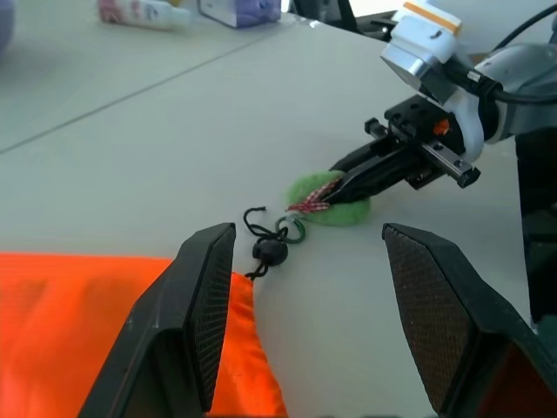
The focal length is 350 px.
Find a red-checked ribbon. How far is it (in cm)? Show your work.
Position in the image: (312, 205)
Opposite edges: (311, 191), (321, 210)
Apparent span = sqrt((321 - 311)**2 + (210 - 191)**2) = 21 px
Physical span ~ 1.5 cm
Depth = focal length * physical span / apparent span = 350 * 1.5 / 21 = 25.0 cm
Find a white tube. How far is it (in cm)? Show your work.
Position in the image: (172, 19)
Opposite edges: (99, 14), (190, 14)
Apparent span = 190 - 99 = 91 px
Physical span ~ 13.1 cm
Depth = focal length * physical span / apparent span = 350 * 13.1 / 91 = 50.4 cm
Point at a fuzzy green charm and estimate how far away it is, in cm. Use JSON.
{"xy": [341, 213], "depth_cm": 25.0}
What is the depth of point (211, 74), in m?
0.408
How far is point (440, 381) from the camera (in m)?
0.071
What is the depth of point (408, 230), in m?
0.089
